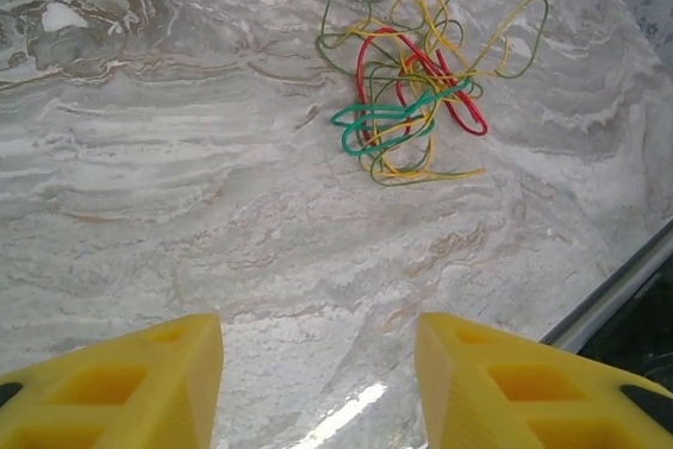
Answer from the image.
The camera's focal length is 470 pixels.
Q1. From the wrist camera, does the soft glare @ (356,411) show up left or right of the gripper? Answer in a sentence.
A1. Compared with the jaws, the soft glare @ (356,411) is off to the right.

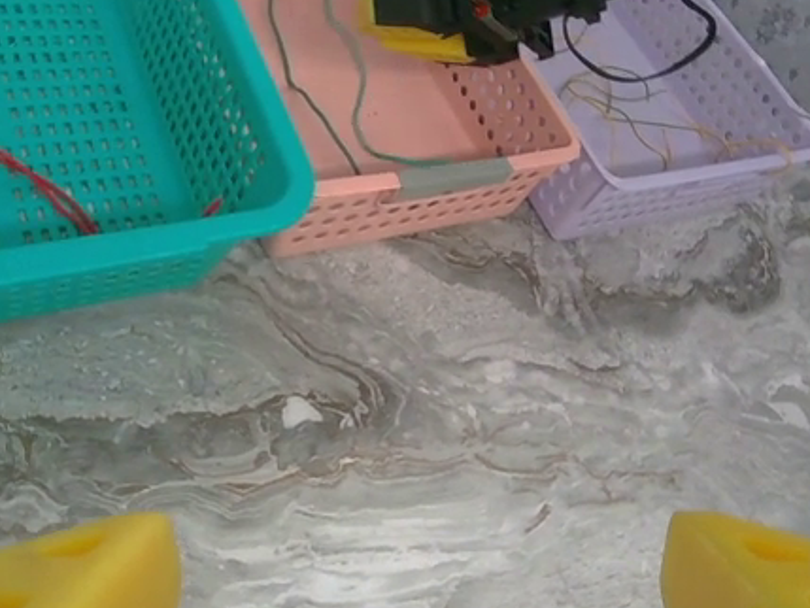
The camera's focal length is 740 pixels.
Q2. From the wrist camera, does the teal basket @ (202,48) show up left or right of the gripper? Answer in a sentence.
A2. Compared with the jaws, the teal basket @ (202,48) is off to the left.

